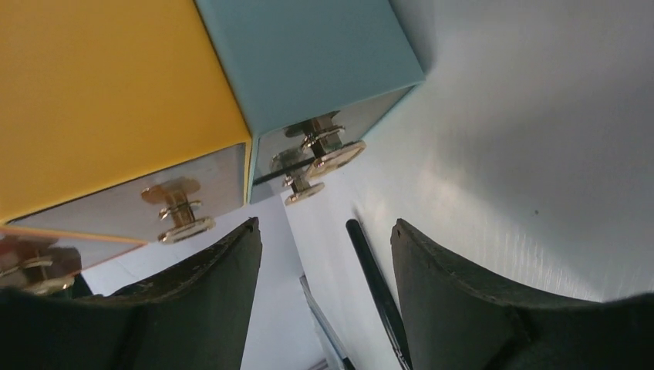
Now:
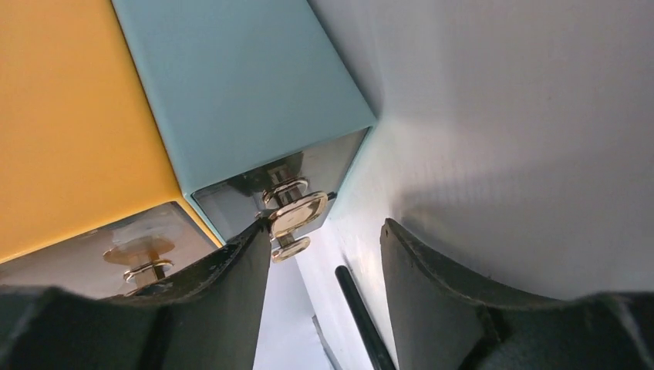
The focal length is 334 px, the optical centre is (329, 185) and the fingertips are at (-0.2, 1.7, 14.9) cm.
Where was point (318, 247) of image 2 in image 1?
[324, 192]
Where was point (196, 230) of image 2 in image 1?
[238, 173]
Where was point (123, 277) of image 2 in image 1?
[159, 215]
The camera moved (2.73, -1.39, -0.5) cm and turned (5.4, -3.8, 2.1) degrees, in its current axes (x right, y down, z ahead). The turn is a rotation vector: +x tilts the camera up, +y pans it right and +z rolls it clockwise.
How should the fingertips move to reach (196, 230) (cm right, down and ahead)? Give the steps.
In image 1: (238, 173)
Lens distortion: small
Corrected for the turn = (238, 173) rotated by (-5.4, 3.8, -2.1) degrees = (262, 207)
Disparity in x = 262 - 196 = 66 px
Pixels from centre = 262 - 329 = -67 px
Depth = (focal length * move right - pixels from centre * move ahead) / disparity = (334 * 2.73 - (-67) * (-0.5)) / 66 = (911.82 - 33.5) / 66 = 878.32 / 66 = 13.3 cm
Right of the camera = (x - centre x) * depth / focal length = (196 - 329) * 13.3 / 334 = -5.3 cm
Down from the camera = (y - centre y) * depth / focal length = (230 - 185) * 13.3 / 334 = 1.8 cm
Offset = (right, down, depth) - fingertips = (-5.3, 1.8, 13.3) - (-0.2, 1.7, 14.9) = (-5.1, 0.1, -1.6) cm
If I closed now, would that point be between the fingertips? no
